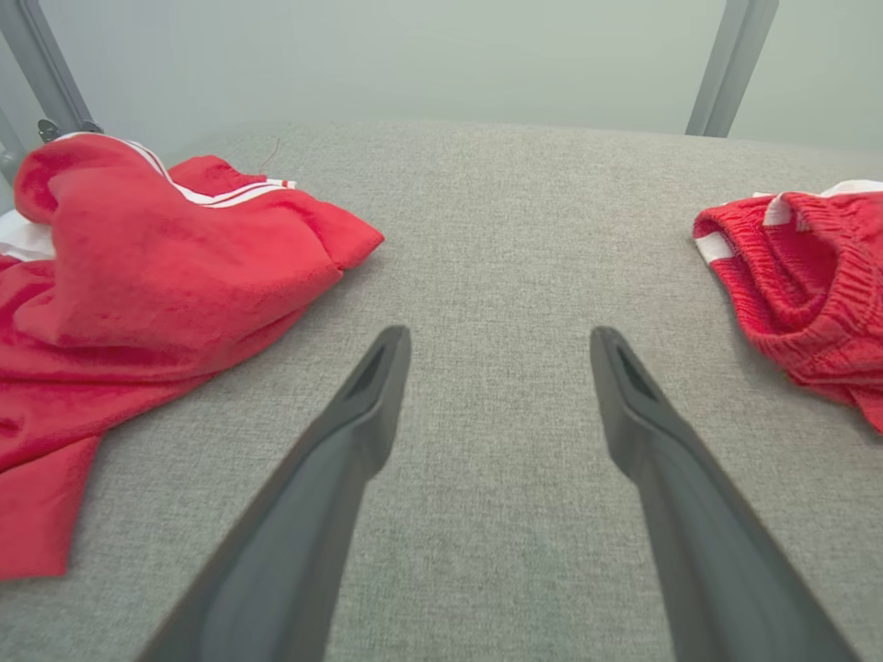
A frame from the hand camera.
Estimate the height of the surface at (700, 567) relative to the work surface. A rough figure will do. 0.10m
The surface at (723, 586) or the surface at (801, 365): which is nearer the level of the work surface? The surface at (801, 365)
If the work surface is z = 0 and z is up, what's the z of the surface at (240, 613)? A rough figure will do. 0.10m
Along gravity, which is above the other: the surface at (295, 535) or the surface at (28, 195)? The surface at (295, 535)
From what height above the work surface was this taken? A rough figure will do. 0.17m
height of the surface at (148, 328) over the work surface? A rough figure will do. 0.04m
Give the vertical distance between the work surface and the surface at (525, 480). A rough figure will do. 0.00m
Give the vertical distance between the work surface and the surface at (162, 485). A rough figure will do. 0.00m
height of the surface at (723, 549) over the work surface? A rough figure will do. 0.10m
